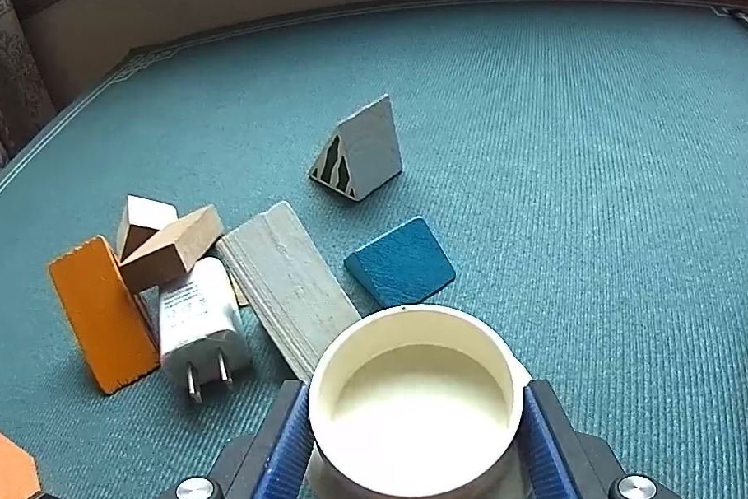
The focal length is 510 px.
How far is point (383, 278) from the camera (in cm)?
18.0
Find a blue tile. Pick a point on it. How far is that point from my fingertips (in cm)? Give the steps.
Where the fingertips would meet: pixel (424, 398), depth ≈ 12.9 cm
Blue tile: pixel (406, 265), depth ≈ 18.4 cm
Ahead = object depth - fingertip depth = 18.4 - 12.9 = 5.5 cm
Right of the fingertips ≈ -0.6 cm
Down from the fingertips ≈ -3.4 cm
Total distance = √(ahead² + right² + down²) = √(5.5² + (-0.6)² + (-3.4)²) = 6.5 cm
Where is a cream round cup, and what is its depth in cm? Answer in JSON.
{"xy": [415, 399], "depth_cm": 11.9}
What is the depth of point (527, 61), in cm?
31.7
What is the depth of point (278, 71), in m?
0.375
